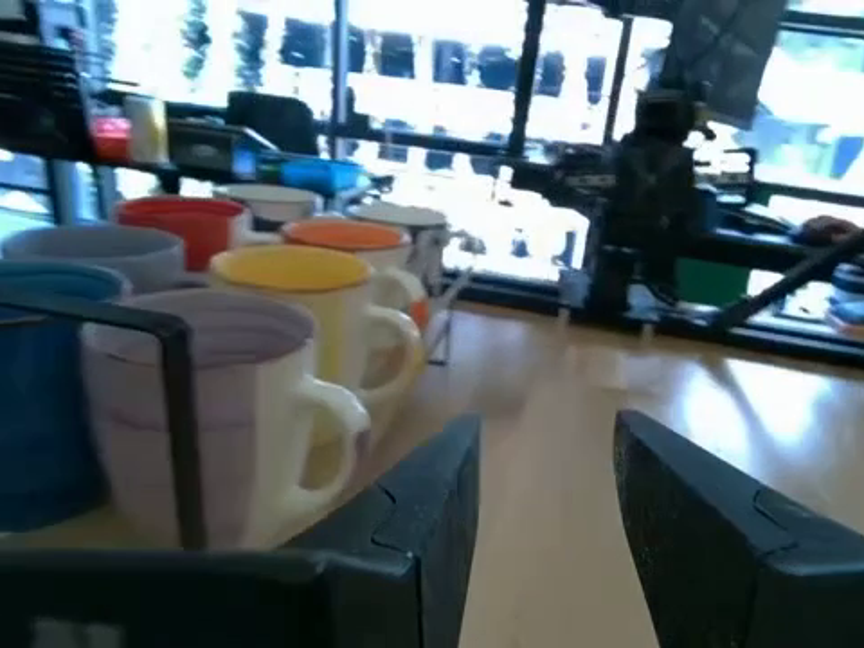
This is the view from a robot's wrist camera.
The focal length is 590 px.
The remaining forward travel before the fingers are even with the handle at (387, 317) is 20.6 centimeters.
With respect to the gripper tips, the lateral displacement of the handle at (387, 317) is 6.7 centimeters to the left.
